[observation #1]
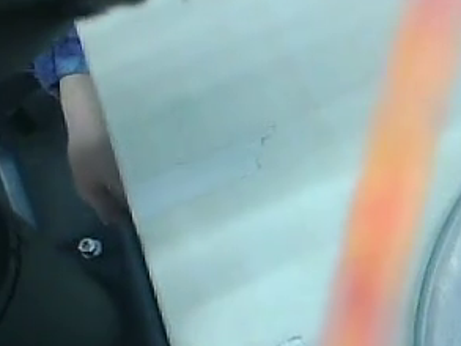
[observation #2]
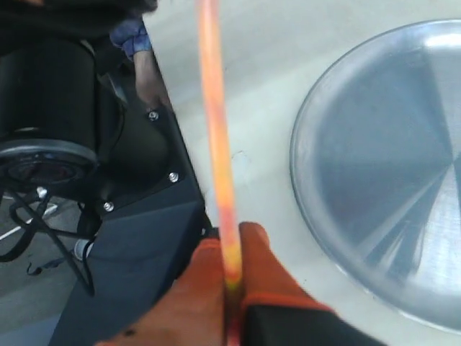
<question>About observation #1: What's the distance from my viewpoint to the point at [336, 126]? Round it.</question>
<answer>It's roughly 37cm from the lens.</answer>
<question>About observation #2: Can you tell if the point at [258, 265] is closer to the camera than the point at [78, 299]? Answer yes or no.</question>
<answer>Yes.</answer>
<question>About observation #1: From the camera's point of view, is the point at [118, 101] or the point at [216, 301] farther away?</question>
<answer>Probably the point at [118, 101].</answer>
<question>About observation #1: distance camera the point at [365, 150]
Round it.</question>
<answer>Approximately 35cm.</answer>
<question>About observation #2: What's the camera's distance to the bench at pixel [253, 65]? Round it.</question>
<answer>The bench at pixel [253, 65] sits about 38cm away.</answer>
